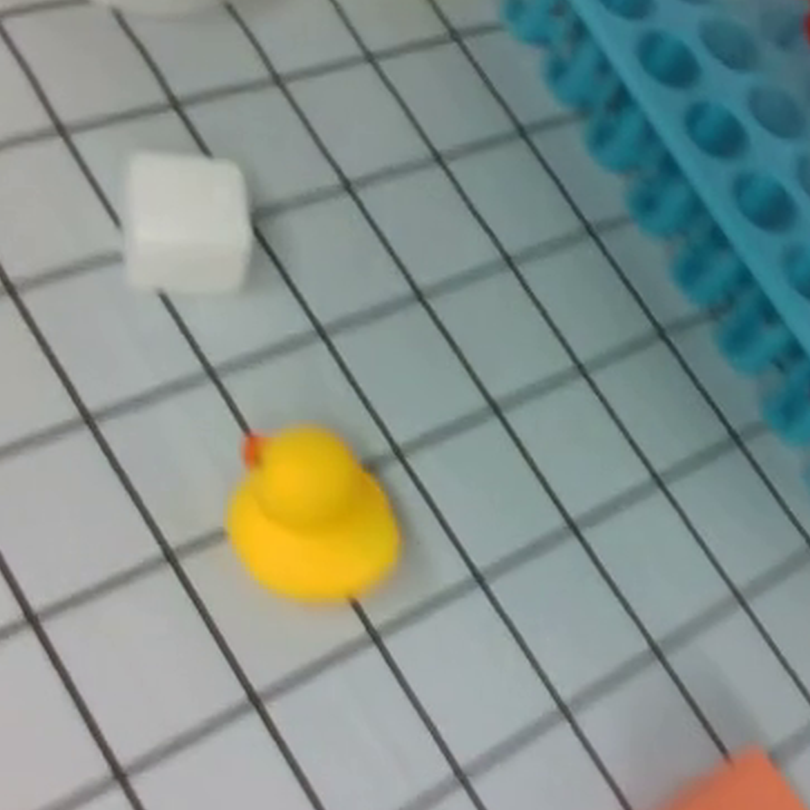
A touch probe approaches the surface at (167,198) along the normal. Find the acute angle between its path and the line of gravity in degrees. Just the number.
3

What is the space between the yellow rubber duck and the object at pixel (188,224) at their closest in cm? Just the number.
7

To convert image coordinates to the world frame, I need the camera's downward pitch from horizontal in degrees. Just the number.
56

